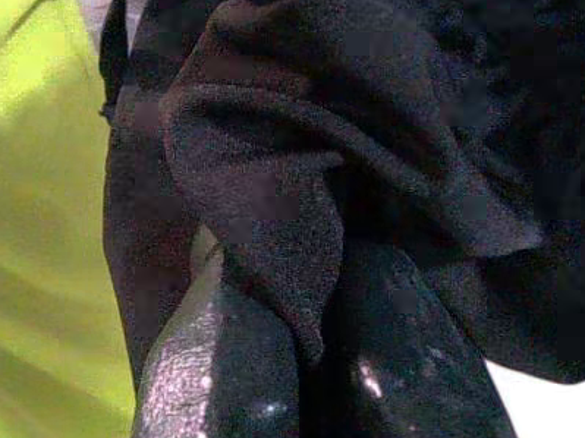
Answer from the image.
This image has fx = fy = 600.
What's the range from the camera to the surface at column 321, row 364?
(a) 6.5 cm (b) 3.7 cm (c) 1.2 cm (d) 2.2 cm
(a)
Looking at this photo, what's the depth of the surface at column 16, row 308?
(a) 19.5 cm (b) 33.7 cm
(b)
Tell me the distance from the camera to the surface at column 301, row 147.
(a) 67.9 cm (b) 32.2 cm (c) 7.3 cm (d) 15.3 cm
(c)
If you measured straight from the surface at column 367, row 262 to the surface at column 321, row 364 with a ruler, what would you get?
1.2 cm
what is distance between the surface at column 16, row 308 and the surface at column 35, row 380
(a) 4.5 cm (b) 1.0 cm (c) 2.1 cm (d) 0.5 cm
(a)
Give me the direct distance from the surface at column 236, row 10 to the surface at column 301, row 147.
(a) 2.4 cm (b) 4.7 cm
(a)
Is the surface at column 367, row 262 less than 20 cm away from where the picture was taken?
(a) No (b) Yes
(b)
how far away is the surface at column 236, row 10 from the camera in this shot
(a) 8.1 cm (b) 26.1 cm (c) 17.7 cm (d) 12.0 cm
(a)
